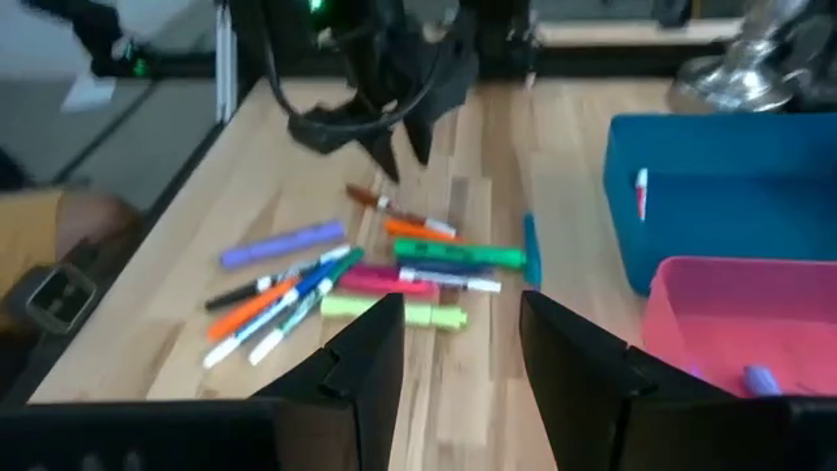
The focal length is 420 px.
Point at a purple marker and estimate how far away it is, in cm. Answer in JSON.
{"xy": [323, 233], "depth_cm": 41.6}
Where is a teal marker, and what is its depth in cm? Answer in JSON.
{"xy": [280, 332], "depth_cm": 34.9}
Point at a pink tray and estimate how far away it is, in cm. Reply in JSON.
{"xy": [739, 313], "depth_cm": 33.5}
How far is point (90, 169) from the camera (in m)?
1.911
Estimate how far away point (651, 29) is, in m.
0.685
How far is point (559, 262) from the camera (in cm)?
39.0
